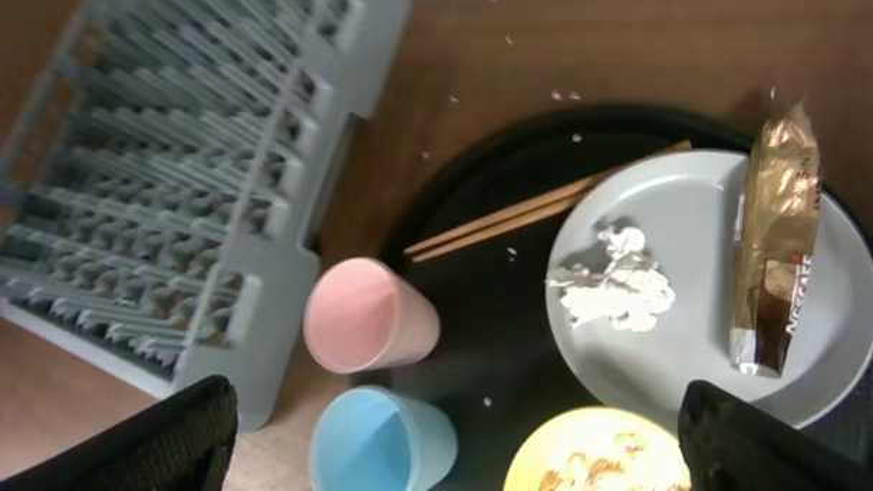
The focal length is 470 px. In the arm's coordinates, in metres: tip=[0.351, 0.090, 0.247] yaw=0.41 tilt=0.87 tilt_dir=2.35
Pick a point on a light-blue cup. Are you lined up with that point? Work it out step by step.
Light-blue cup: at (384, 438)
Where the gripper would land if lowered vertically: (593, 409)
Gap right in the image ≈ -0.150 m
Gap up in the image ≈ -0.021 m
Image right, in the arm's axes = (cos(yaw), sin(yaw)) = (cos(0.41), sin(0.41)) = (0.917, 0.399)
Image up, in the arm's axes = (-sin(yaw), cos(yaw)) = (-0.399, 0.917)
Move = gap right × image right + gap up × image up = -0.150 × (0.917, 0.399) + (-0.021) × (-0.399, 0.917) = (-0.129, -0.079) m
Goal = tip + move = (0.351, 0.090) + (-0.129, -0.079) = (0.222, 0.011) m
Distance to move = √((-0.129)² + (-0.079)²) = 0.151 m
Lined up (within 0.02 m)? 0.151 ≥ 0.02, so no
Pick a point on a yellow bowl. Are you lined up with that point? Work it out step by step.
Yellow bowl: at (582, 431)
Where the gripper would land if lowered vertically: (593, 409)
Gap right in the image ≈ -0.010 m
Gap up in the image ≈ -0.012 m
Image right, in the arm's axes = (cos(yaw), sin(yaw)) = (cos(0.41), sin(0.41)) = (0.917, 0.399)
Image up, in the arm's axes = (-sin(yaw), cos(yaw)) = (-0.399, 0.917)
Move = gap right × image right + gap up × image up = -0.010 × (0.917, 0.399) + (-0.012) × (-0.399, 0.917) = (-0.004, -0.015) m
Goal = tip + move = (0.351, 0.090) + (-0.004, -0.015) = (0.347, 0.075) m
Distance to move = √((-0.004)² + (-0.015)²) = 0.016 m
Lined up (within 0.02 m)? 0.016 < 0.02, so yes
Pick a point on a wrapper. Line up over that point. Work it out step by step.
Wrapper: at (780, 220)
Where the gripper would land if lowered vertically: (593, 409)
Gap right in the image ≈ 0.116 m
Gap up in the image ≈ 0.106 m
Image right, in the arm's axes = (cos(yaw), sin(yaw)) = (cos(0.41), sin(0.41)) = (0.917, 0.399)
Image up, in the arm's axes = (-sin(yaw), cos(yaw)) = (-0.399, 0.917)
Move = gap right × image right + gap up × image up = 0.116 × (0.917, 0.399) + 0.106 × (-0.399, 0.917) = (0.064, 0.143) m
Goal = tip + move = (0.351, 0.090) + (0.064, 0.143) = (0.415, 0.233) m
Distance to move = √(0.064² + 0.143²) = 0.157 m
Lined up before moving (within 0.02 m)? 0.157 ≥ 0.02, so no
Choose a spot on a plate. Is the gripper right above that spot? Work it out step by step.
Plate: at (671, 195)
Where the gripper would land if lowered vertically: (593, 409)
Gap right in the image ≈ 0.061 m
Gap up in the image ≈ 0.143 m
Image right, in the arm's axes = (cos(yaw), sin(yaw)) = (cos(0.41), sin(0.41)) = (0.917, 0.399)
Image up, in the arm's axes = (-sin(yaw), cos(yaw)) = (-0.399, 0.917)
Move = gap right × image right + gap up × image up = 0.061 × (0.917, 0.399) + 0.143 × (-0.399, 0.917) = (-0.001, 0.155) m
Goal = tip + move = (0.351, 0.090) + (-0.001, 0.155) = (0.350, 0.245) m
Distance to move = √((-0.001)² + 0.155²) = 0.155 m
Lined up (within 0.02 m)? 0.155 ≥ 0.02, so no
